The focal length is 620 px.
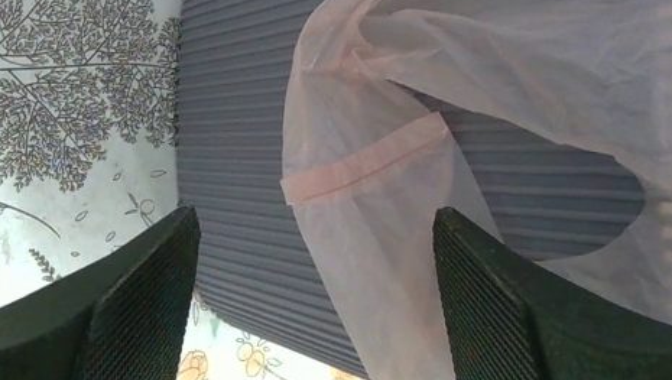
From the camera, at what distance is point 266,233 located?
0.755 ft

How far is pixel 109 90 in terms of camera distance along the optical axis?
24.8cm

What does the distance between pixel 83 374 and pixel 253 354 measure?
243 millimetres

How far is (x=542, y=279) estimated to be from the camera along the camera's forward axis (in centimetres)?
9.9

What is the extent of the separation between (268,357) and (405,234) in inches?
7.23

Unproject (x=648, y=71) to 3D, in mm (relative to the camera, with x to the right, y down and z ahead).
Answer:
(65, -25, 127)

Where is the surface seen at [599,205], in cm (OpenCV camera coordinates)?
(5.8, 0.3, 13.7)

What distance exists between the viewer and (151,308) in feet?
0.358

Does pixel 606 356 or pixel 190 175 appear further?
pixel 190 175

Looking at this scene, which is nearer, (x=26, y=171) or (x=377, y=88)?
(x=377, y=88)

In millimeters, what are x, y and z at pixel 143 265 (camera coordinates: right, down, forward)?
(-32, 12, 106)

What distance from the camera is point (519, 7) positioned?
146 millimetres

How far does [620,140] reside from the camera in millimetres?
131

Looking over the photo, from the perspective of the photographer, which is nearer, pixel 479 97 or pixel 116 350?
pixel 116 350

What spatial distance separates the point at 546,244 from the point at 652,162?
0.030m

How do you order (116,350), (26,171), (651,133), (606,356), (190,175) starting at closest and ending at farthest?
(606,356)
(116,350)
(651,133)
(26,171)
(190,175)

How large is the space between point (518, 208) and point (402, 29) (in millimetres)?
53

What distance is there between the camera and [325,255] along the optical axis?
171mm

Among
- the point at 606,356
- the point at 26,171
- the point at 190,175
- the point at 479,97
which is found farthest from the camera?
the point at 190,175

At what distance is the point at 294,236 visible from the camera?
0.714 feet

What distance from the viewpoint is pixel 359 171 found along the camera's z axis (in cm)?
16.5

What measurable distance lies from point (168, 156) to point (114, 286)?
0.184 meters

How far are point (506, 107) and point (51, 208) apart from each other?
0.569 ft
